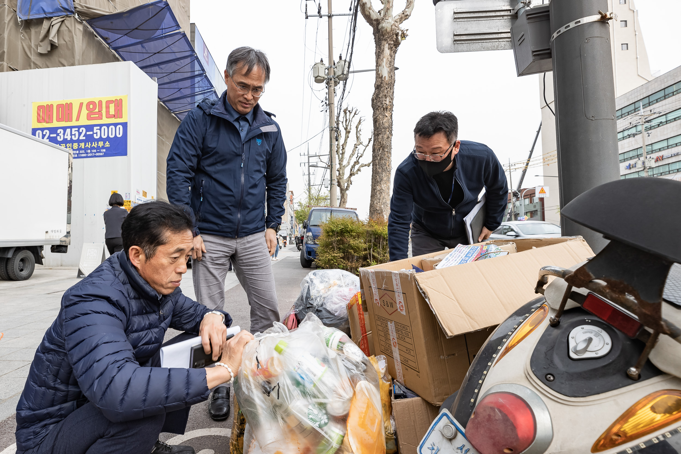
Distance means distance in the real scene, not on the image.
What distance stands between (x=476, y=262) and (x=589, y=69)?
1.66 m

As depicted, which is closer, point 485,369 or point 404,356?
point 485,369

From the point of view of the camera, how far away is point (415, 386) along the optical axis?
177 centimetres

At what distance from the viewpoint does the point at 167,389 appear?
1329mm

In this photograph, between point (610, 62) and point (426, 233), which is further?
point (426, 233)

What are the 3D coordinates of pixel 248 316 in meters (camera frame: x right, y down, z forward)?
(-1.16, 1.14, 4.97)

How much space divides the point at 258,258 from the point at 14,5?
15.0m

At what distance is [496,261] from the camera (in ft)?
5.56

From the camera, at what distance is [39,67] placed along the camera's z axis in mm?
12531

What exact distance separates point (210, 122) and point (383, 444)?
6.94 feet

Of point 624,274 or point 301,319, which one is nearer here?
point 624,274

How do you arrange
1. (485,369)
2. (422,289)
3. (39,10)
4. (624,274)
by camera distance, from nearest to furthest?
(624,274)
(485,369)
(422,289)
(39,10)

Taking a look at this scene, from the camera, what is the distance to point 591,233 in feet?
7.80

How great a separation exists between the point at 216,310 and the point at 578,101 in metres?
2.54

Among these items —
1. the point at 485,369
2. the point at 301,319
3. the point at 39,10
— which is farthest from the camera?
the point at 39,10

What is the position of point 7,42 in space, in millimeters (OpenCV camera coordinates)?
(-10134, -5599, 11945)

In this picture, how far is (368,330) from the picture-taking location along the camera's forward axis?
2.46 meters

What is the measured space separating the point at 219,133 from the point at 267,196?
63cm

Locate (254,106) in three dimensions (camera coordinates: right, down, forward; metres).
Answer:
(-0.59, -0.83, 2.70)

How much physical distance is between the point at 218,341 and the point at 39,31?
15.1 meters

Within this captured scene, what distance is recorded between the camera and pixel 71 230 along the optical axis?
36.1 feet

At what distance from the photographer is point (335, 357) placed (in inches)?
60.2

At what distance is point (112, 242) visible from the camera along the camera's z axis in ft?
24.9
